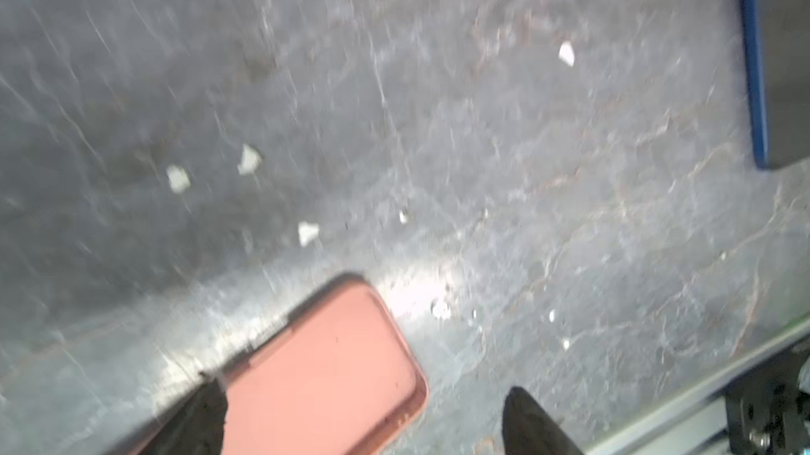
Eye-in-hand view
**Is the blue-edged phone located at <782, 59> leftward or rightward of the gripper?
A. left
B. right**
B

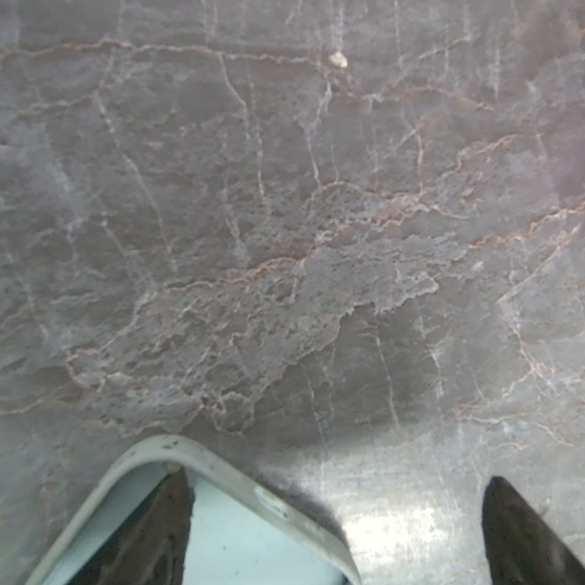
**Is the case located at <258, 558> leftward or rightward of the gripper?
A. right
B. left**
B

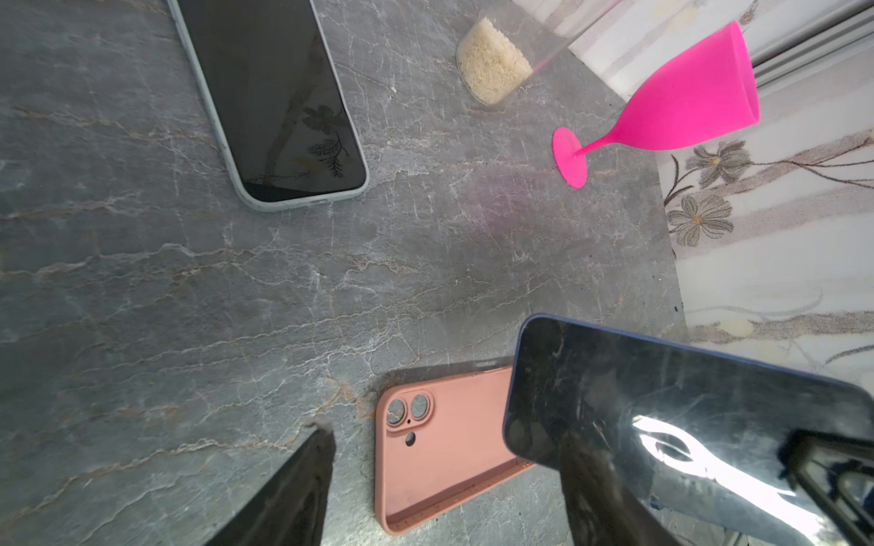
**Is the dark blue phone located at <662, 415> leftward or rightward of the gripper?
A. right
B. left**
A

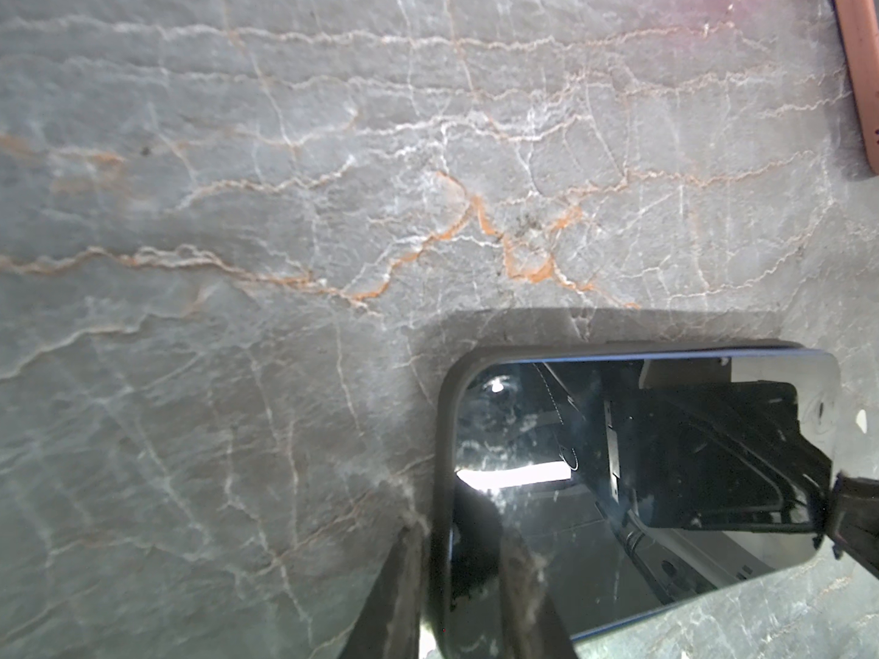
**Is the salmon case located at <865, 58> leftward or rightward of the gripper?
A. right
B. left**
A

